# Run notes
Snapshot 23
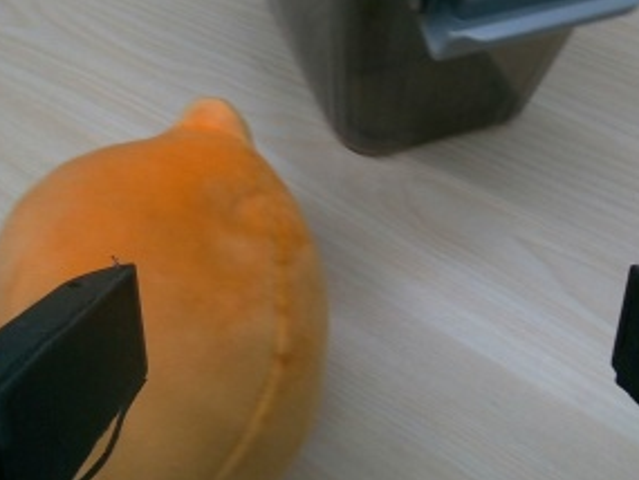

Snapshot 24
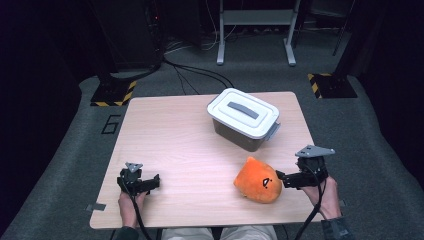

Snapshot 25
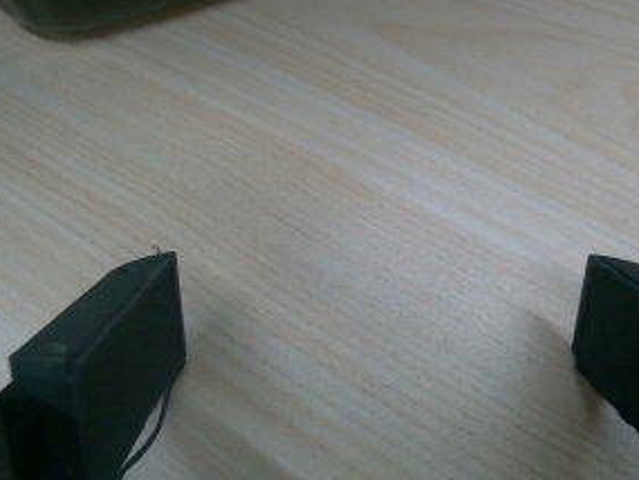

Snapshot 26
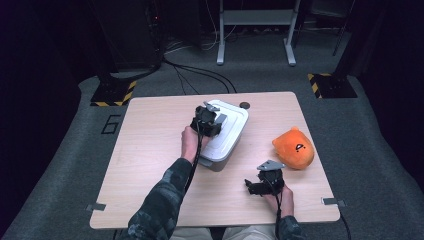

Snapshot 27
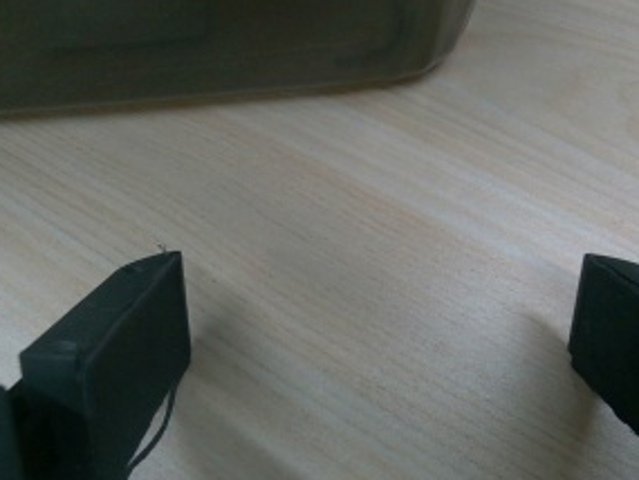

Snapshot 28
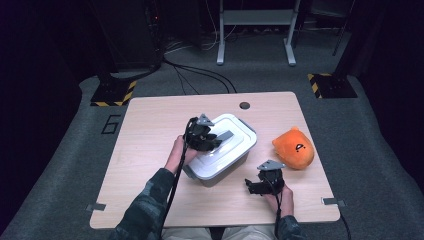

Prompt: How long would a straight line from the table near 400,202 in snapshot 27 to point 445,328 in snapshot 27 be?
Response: ~1.3 in

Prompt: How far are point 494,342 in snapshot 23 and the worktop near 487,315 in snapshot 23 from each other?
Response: Best guess: 0.5 in.

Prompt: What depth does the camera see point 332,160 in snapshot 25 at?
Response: Maybe 5.0 in.

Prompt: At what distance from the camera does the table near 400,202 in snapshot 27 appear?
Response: Roughly 4.8 in from the viewpoint.

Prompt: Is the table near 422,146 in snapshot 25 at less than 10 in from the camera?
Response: Yep

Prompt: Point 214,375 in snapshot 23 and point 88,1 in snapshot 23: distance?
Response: roughly 13.3 in

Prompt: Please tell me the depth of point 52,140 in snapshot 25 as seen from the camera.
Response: It's 5.3 in away.

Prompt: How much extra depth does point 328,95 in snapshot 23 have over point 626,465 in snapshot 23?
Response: About 2.8 in further away.

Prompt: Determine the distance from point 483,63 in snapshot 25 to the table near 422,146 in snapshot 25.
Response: Roughly 1.5 in.

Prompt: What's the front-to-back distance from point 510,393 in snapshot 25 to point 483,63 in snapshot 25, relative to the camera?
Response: About 1.8 in.

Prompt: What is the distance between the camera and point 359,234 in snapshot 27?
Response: Roughly 4.6 in from the viewpoint.

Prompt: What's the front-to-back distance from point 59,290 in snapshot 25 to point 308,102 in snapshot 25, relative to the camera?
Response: Approximately 1.0 in.

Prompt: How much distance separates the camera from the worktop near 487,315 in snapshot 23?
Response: The camera is 9.3 in from the worktop near 487,315 in snapshot 23.

